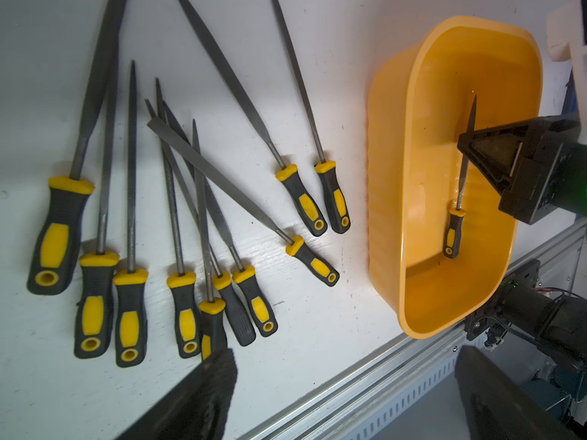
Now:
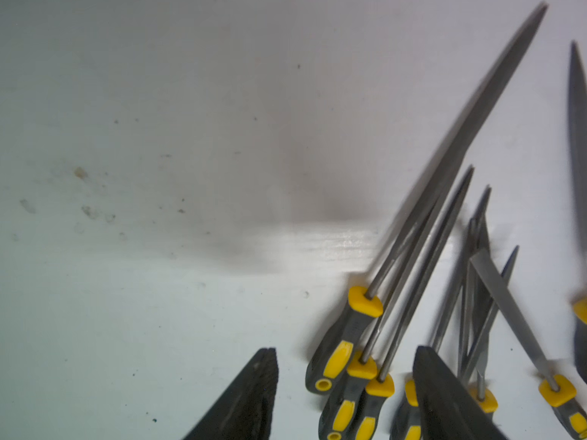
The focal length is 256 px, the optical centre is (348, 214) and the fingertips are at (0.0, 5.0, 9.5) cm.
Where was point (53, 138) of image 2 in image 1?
out of view
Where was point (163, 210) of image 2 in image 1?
out of view
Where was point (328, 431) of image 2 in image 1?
[80, 337]
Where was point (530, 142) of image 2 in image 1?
[174, 44]
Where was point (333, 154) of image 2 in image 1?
out of view
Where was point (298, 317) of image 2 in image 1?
[5, 225]
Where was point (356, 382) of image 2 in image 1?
[94, 274]
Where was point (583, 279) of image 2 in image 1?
[273, 155]
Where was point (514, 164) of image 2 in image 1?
[169, 60]
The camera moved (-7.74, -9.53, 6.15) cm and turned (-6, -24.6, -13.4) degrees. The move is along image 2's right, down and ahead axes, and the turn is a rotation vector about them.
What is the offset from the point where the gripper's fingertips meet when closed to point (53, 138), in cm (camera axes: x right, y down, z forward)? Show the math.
Same point in image 1: out of view, so can't triangulate
Depth by eye ≈ 8.8 cm
Right of the camera = (x − centre x) × depth ÷ focal length = (53 − 348) × 8.8 ÷ 256 = -10.1 cm
Down from the camera = (y − centre y) × depth ÷ focal length = (138 − 214) × 8.8 ÷ 256 = -2.6 cm
Offset = (right, down, depth) − fingertips = (-10.1, -2.6, 8.8) − (0.0, 5.0, 9.5) = (-10.1, -7.6, -0.7) cm
If I closed now, would that point be between the fingertips? no
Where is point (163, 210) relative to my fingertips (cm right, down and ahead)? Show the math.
Same point in image 1: out of view, so can't triangulate
Depth by eye ≈ 10.1 cm
Right of the camera = (x − centre x) × depth ÷ focal length = (163 − 348) × 10.1 ÷ 256 = -7.3 cm
Down from the camera = (y − centre y) × depth ÷ focal length = (210 − 214) × 10.1 ÷ 256 = -0.2 cm
Offset = (right, down, depth) − fingertips = (-7.3, -0.2, 10.1) − (0.0, 5.0, 9.5) = (-7.3, -5.2, 0.6) cm
If I closed now, would that point be between the fingertips? no
